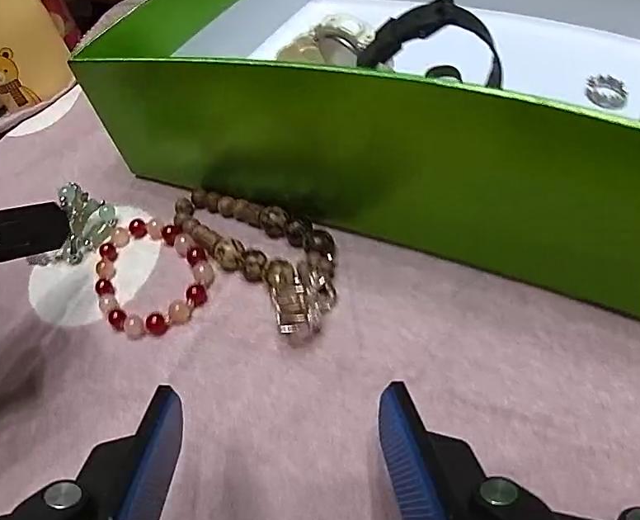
what depth is the point located at (440, 21) at
(in mm)
Answer: 162
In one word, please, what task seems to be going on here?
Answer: Sorting
Which is more close to camera, the spot at (91, 189) or the spot at (337, 422)?
Answer: spot at (337, 422)
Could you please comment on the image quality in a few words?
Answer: Slightly soft and grainy
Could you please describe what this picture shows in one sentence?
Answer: A gripper with two black and blue jaws is over a pink cloth with white spots, where beaded bracelets lie beside a green box holding a black band and a silver ring.
How far away from the viewer does the green box located at (454, 162) sit? (in mm)
Answer: 139
Give the depth of the spot at (384, 81) relative to the camera. (in mm)
Answer: 128
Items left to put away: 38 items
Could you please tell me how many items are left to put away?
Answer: There are 38 items left to put away.
